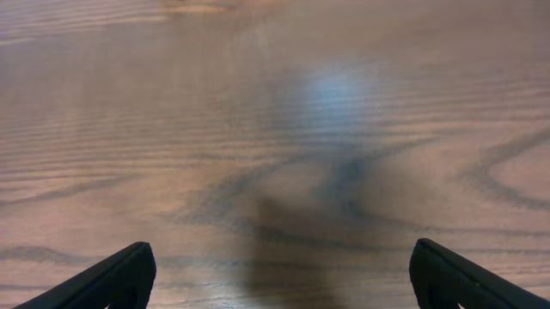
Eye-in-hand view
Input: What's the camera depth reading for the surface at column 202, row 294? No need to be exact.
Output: 19cm
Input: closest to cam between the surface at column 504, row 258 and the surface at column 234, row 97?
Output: the surface at column 504, row 258
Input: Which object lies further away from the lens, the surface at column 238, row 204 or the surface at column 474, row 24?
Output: the surface at column 474, row 24
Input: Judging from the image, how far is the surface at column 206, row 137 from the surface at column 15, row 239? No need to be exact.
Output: 17cm
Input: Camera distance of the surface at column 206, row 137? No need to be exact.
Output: 24cm
